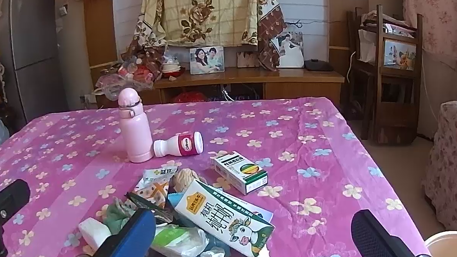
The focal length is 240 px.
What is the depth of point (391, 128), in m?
1.361
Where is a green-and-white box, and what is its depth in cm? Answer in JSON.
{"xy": [242, 171], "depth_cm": 41.4}
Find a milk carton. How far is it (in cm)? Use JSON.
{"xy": [225, 221], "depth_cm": 26.8}
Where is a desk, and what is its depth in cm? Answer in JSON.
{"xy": [324, 139], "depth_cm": 57.7}
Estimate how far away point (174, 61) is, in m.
1.620
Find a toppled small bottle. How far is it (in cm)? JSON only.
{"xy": [180, 144], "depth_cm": 50.0}
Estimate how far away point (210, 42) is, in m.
1.610
